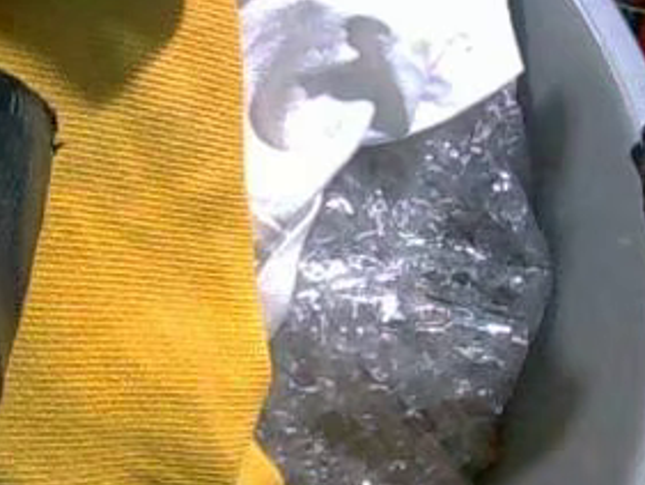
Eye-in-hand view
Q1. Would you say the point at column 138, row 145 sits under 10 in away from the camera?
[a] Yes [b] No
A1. [a] Yes

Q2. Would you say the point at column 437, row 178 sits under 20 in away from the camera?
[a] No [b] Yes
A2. [b] Yes

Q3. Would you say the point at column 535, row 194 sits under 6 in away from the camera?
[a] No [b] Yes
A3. [a] No

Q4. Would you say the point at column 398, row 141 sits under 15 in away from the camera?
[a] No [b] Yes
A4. [b] Yes

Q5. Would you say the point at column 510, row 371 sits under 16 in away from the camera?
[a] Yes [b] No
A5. [a] Yes

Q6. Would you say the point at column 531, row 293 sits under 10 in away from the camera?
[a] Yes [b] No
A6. [a] Yes

